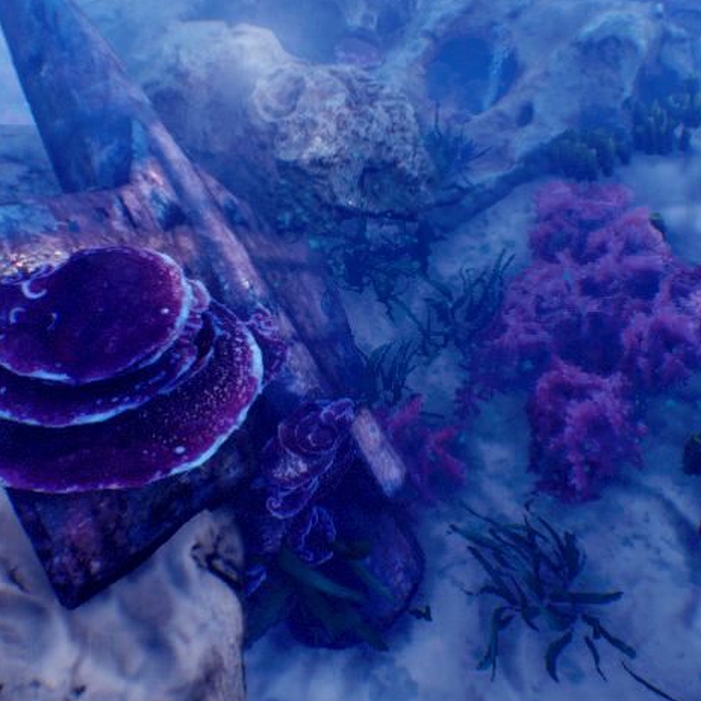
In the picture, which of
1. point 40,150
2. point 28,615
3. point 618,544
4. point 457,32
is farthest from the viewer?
point 457,32

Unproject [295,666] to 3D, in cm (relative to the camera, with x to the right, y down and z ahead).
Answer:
(-51, 288, 477)

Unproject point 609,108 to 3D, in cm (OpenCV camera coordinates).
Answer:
(388, -364, 698)

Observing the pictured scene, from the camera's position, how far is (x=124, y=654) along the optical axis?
2.85 metres

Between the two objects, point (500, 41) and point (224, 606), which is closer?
point (224, 606)

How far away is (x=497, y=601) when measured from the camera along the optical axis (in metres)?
4.54

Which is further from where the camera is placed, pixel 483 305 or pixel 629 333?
pixel 483 305

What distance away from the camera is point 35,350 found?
270 centimetres

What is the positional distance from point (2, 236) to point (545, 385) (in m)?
5.09

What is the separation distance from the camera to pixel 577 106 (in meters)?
7.08

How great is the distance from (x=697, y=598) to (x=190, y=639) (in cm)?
382

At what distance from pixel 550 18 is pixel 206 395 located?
29.7 feet

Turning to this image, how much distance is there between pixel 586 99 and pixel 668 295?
368cm

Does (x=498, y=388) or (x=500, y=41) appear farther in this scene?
(x=500, y=41)

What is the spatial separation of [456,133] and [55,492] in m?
7.69

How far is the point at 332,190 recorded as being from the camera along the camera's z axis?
4.95 metres

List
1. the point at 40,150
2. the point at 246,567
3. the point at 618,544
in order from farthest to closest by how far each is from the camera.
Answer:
the point at 40,150 > the point at 618,544 > the point at 246,567

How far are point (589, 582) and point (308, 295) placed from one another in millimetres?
4098

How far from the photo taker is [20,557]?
301 cm

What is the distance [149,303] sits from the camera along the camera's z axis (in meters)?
2.84

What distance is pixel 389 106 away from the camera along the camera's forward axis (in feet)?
16.8

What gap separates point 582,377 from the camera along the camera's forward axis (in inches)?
202

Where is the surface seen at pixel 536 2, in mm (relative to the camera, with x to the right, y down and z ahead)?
(3381, -6330, 8249)
